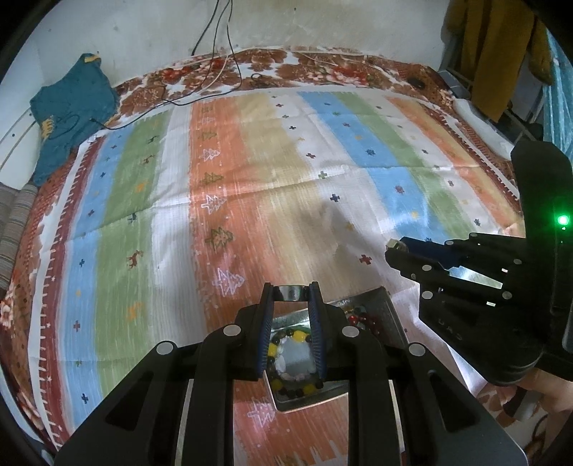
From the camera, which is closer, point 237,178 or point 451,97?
point 237,178

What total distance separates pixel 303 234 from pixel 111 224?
0.335 metres

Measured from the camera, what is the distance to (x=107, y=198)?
32.2cm

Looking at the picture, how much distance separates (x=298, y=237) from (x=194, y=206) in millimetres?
171

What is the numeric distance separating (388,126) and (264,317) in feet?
2.025

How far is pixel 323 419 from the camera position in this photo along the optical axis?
0.589 feet

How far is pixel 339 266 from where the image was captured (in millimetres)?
293

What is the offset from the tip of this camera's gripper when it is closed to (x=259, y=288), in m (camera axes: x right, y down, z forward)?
(-0.039, 0.030, 0.138)

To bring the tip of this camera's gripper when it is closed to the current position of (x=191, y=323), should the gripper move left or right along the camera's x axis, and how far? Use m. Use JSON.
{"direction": "left", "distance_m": 0.117}

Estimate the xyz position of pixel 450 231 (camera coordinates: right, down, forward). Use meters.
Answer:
(0.308, -0.010, 0.342)

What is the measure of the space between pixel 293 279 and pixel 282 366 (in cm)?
11.1

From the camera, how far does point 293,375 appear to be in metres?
0.212

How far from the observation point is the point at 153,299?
0.785 feet

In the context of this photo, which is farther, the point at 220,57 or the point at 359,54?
the point at 359,54

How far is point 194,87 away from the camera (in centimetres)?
56.3

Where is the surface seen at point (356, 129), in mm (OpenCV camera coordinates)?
(163, -264, 481)

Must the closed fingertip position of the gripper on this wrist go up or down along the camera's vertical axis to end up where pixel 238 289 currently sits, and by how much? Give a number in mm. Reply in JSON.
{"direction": "down", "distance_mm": 31}

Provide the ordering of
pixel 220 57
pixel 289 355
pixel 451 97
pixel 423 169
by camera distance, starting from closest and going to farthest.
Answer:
pixel 289 355
pixel 423 169
pixel 220 57
pixel 451 97

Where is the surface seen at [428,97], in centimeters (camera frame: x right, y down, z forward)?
(64.4, -64.5, 72.2)

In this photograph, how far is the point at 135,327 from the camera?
215 millimetres

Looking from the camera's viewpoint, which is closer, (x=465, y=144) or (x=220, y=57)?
(x=465, y=144)

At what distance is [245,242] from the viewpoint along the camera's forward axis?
0.301 meters

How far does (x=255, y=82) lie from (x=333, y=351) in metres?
0.776

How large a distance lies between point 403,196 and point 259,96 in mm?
471

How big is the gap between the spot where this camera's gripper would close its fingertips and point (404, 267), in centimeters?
8.9

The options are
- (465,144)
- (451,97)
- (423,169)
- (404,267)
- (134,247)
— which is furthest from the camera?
(451,97)

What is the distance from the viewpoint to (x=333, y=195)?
35.4cm
